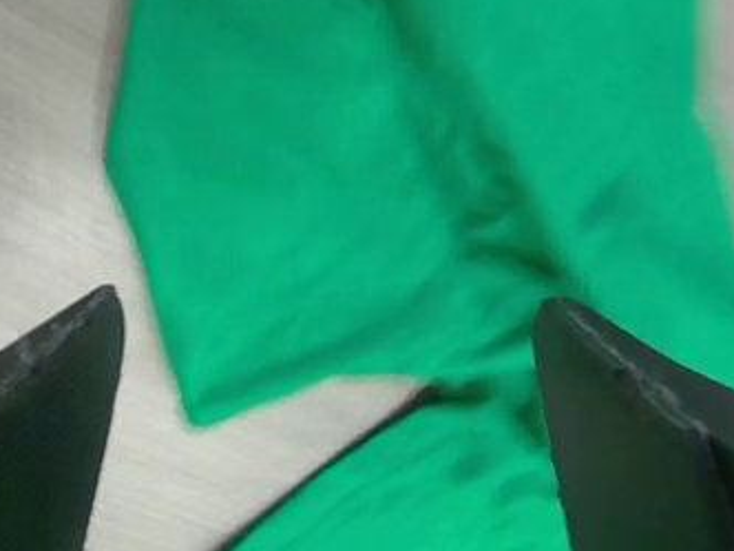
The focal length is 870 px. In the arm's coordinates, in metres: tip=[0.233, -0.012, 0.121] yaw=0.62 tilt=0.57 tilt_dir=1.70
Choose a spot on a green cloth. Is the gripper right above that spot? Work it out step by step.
Green cloth: at (405, 120)
Where the gripper would land: (226, 128)
Gap right in the image ≈ 0.054 m
Gap up in the image ≈ -0.002 m
Image right, in the arm's axes = (cos(yaw), sin(yaw)) = (cos(0.62), sin(0.62)) = (0.814, 0.581)
Image up, in the arm's axes = (-sin(yaw), cos(yaw)) = (-0.581, 0.814)
Move = gap right × image right + gap up × image up = 0.054 × (0.814, 0.581) + (-0.002) × (-0.581, 0.814) = (0.045, 0.030) m
Goal = tip + move = (0.233, -0.012) + (0.045, 0.030) = (0.278, 0.018) m
Distance to move = √(0.045² + 0.030²) = 0.054 m
Lined up (within 0.02 m)? 0.054 ≥ 0.02, so no
